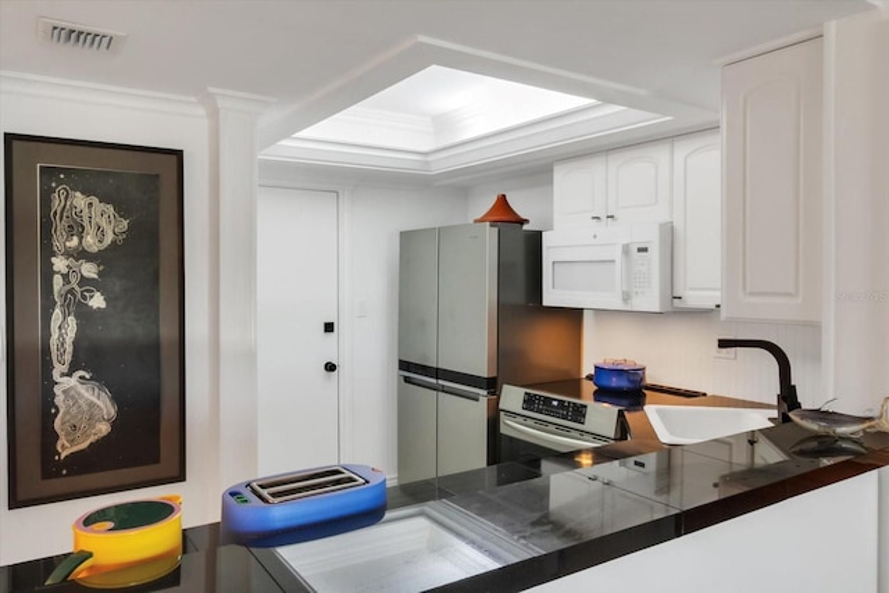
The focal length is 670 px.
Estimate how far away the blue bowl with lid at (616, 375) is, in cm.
318.0
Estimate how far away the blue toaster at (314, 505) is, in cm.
115.0
